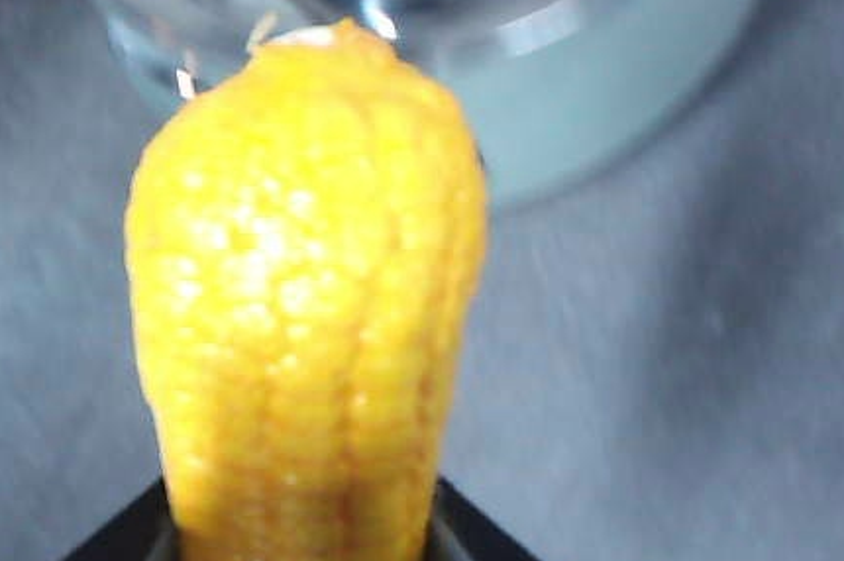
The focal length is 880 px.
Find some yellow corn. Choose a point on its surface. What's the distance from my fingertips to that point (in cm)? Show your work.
Where the fingertips would meet: pixel (311, 495), depth ≈ 13.4 cm
Yellow corn: pixel (307, 210), depth ≈ 9.0 cm
Ahead = object depth − fingertip depth = 9.0 − 13.4 = -4.4 cm
Right of the fingertips ≈ 0.0 cm
Down from the fingertips ≈ -3.8 cm
Straight-line distance = √(ahead² + right² + down²) = √((-4.4)² + 0.0² + (-3.8)²) = 5.8 cm
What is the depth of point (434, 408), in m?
0.105
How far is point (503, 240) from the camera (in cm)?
34.5
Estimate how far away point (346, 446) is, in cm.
10.0
